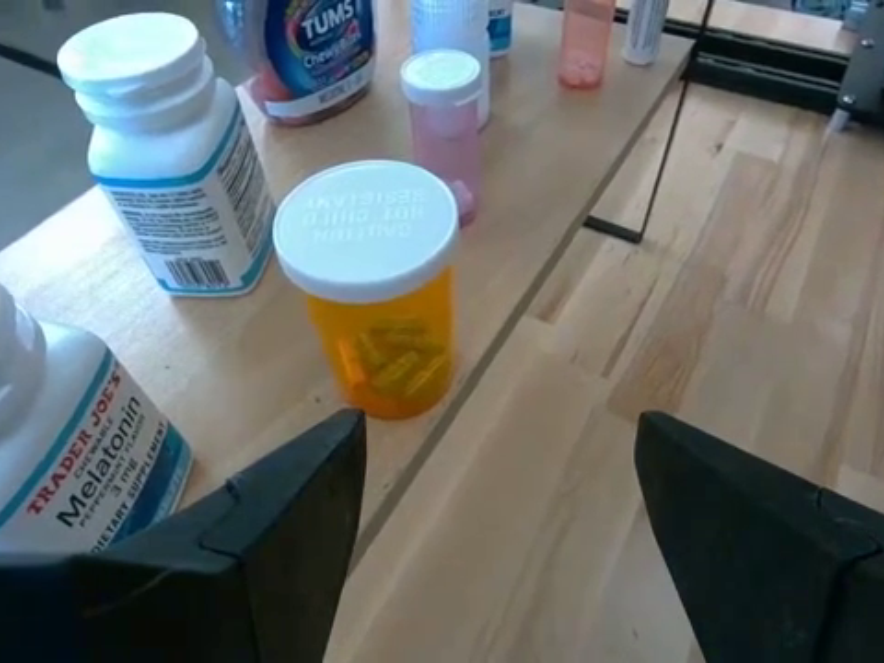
Does the white bottle seen at (174, 164) sit sideways between the orange jar and the image's left edge? Answer: yes
Zoomed in at the bottom of this image and scrolling up, which of the orange jar or the pink bottle seen at (441, 72) comes into view first? Answer: the orange jar
From the camera, which is not to the right of the other, the white bottle seen at (174, 164) or the orange jar? Answer: the white bottle
